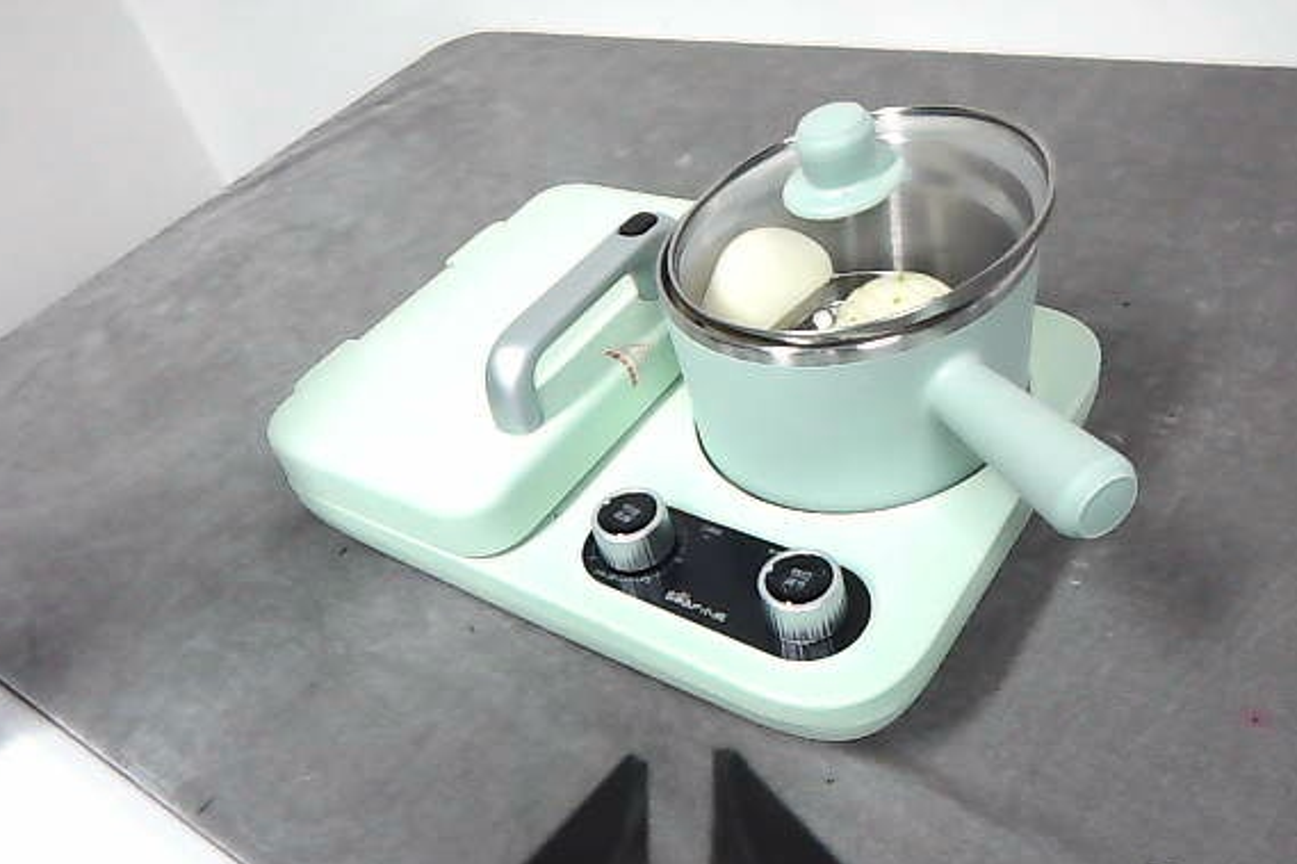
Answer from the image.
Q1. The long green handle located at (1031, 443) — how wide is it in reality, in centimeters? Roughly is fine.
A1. Looks like 3cm.

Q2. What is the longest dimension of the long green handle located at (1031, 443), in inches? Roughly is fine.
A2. Roughly 3in at its longest.

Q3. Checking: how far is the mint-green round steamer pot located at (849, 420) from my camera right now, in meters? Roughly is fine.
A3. I'd estimate 0.40m.

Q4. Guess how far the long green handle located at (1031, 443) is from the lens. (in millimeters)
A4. Depth: 352mm.

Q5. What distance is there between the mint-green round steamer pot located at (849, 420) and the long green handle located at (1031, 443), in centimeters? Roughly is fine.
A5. Straight line: 7cm.

